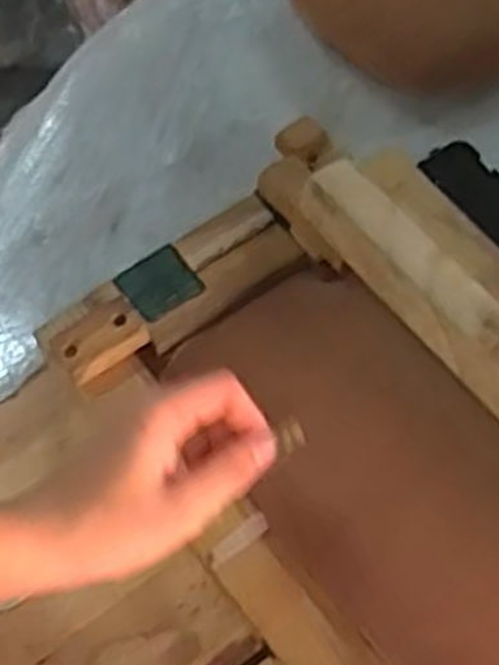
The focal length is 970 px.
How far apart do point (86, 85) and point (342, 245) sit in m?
0.309

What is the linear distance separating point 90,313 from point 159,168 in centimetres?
18.0

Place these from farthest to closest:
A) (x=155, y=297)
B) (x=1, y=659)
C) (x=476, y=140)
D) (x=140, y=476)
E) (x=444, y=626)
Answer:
(x=476, y=140)
(x=155, y=297)
(x=1, y=659)
(x=444, y=626)
(x=140, y=476)

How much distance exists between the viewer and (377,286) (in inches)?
24.16

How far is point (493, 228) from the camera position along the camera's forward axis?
709 millimetres

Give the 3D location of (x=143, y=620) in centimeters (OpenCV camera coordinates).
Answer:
(-6.5, 17.9, 61.3)

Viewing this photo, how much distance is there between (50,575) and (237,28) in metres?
0.545

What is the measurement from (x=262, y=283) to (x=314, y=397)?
0.101 meters

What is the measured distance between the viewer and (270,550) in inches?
22.83

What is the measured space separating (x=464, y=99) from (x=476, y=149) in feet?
0.215

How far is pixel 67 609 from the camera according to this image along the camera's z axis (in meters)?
0.617

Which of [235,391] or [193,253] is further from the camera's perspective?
[193,253]

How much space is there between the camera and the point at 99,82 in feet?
2.656

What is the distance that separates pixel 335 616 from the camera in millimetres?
556

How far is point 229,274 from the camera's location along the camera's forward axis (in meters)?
0.670

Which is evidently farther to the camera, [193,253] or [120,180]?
[120,180]

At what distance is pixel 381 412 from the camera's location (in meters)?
0.591

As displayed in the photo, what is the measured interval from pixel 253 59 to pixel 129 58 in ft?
0.342

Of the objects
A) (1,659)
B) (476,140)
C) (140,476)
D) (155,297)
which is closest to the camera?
(140,476)

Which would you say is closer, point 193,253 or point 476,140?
point 193,253

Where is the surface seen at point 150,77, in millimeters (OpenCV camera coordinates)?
(-82, -213, 815)

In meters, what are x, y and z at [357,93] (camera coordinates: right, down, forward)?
(0.090, -0.199, 0.802)

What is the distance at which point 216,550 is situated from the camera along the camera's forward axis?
0.585 meters
